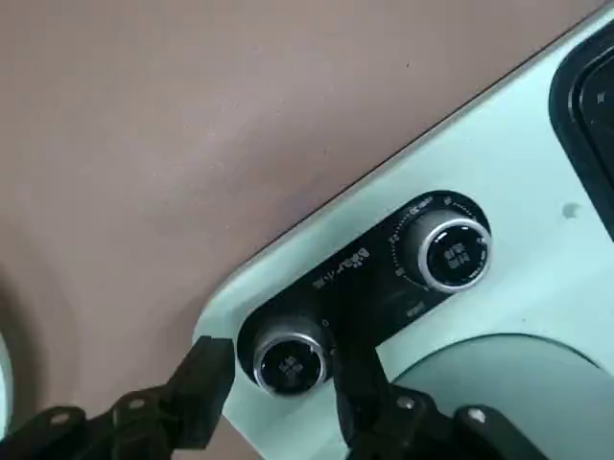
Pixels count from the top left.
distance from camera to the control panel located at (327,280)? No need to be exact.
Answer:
about 171 millimetres
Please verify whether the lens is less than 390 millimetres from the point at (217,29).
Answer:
yep
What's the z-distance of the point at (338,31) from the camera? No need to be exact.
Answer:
about 201 millimetres
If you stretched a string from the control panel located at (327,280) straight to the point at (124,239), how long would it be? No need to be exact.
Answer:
about 127 millimetres
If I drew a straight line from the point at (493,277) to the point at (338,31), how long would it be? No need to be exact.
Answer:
about 152 millimetres
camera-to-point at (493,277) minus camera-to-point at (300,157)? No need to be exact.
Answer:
about -37 millimetres
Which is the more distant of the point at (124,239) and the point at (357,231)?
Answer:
the point at (124,239)
